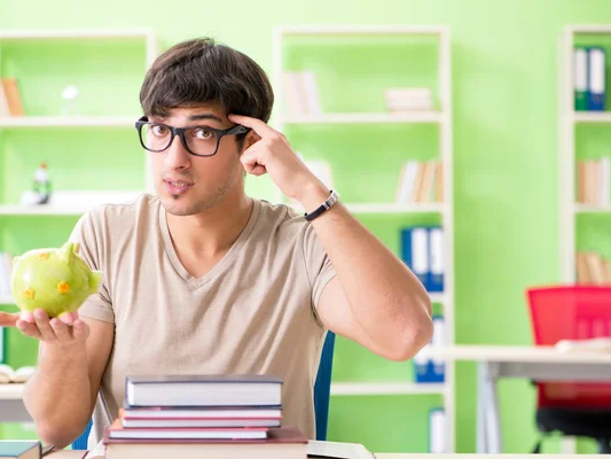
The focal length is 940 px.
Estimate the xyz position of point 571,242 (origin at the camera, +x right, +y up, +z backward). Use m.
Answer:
(1.30, -0.06, -4.64)

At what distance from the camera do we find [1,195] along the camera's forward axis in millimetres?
4731

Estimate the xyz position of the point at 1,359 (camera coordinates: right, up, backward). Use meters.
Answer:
(-1.47, -0.63, -4.54)

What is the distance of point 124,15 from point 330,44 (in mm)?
1051

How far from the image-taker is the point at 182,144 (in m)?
1.64

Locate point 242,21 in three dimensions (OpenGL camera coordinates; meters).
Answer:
(-0.32, 1.05, -4.77)

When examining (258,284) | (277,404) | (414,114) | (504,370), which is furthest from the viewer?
(414,114)

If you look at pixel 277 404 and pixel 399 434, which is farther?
pixel 399 434

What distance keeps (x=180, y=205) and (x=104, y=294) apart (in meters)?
0.23

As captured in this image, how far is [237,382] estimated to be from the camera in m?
1.18

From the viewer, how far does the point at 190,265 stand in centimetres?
176

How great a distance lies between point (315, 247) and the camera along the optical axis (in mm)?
1752

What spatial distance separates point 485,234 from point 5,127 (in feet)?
8.16

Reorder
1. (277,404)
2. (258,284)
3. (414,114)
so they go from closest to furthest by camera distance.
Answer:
(277,404) → (258,284) → (414,114)

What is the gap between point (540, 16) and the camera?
4819mm

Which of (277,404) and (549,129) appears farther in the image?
(549,129)

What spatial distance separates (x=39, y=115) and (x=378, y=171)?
1.74 m

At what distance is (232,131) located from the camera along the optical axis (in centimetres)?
168

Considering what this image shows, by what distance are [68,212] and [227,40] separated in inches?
46.5

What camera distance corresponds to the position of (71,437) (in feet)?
5.24

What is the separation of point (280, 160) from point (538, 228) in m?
3.45

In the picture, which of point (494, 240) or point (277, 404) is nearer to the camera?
point (277, 404)

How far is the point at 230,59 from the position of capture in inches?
68.9
